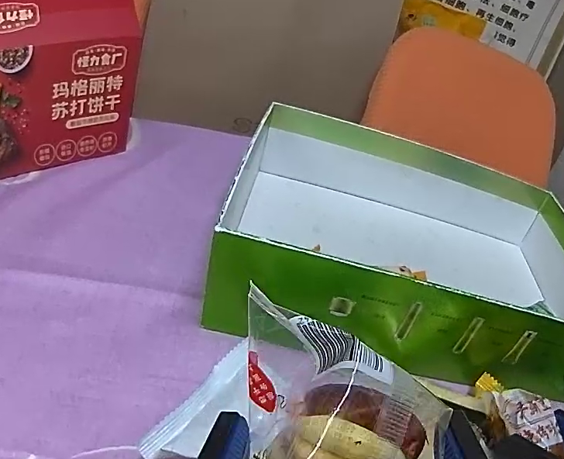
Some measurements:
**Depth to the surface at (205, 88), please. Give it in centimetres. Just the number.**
80.8

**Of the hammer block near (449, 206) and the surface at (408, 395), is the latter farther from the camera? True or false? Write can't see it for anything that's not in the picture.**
can't see it

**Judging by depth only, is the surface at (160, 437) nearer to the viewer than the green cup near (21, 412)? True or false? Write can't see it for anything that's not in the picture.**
can't see it

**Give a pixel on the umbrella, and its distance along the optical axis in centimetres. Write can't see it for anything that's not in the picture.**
can't see it

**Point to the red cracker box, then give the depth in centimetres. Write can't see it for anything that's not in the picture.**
(4, 103), 31.7 centimetres

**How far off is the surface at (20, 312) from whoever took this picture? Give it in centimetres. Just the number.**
24.5

